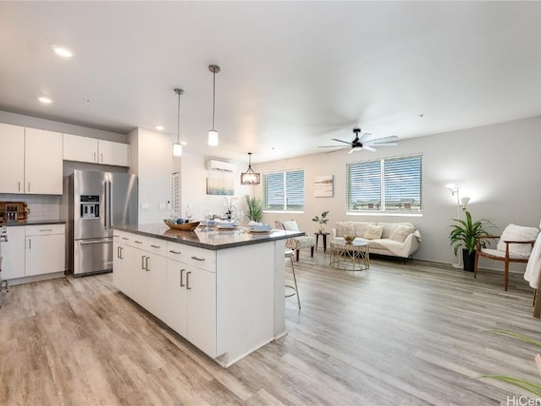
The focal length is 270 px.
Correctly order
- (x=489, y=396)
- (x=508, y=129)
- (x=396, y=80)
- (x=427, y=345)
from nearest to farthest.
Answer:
(x=489, y=396), (x=427, y=345), (x=396, y=80), (x=508, y=129)

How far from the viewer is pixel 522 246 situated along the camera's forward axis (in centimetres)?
376

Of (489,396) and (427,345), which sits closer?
(489,396)

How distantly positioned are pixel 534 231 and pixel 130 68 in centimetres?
573

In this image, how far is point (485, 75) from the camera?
291 cm

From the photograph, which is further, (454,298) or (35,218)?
(35,218)

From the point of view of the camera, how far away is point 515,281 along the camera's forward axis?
3.99 metres

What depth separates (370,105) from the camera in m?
3.79

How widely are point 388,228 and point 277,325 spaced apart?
422cm

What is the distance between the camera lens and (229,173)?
27.7 ft

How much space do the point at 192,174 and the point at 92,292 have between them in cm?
434

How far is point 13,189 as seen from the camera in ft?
13.8

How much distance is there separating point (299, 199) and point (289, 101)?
4.51m

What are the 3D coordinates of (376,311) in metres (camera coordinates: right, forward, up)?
(1.21, 2.99, -1.24)

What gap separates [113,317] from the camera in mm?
2937

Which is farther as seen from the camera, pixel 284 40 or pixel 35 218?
pixel 35 218

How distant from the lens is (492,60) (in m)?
2.62

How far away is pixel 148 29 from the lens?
2.28m

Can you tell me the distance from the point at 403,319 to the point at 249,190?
6.87 m

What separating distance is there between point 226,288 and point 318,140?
4501 millimetres

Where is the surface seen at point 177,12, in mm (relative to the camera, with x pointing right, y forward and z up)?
(-715, 2083, 1467)

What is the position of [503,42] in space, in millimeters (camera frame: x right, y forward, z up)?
(2114, 2329, 1455)

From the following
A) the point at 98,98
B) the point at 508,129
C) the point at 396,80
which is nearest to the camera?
the point at 396,80
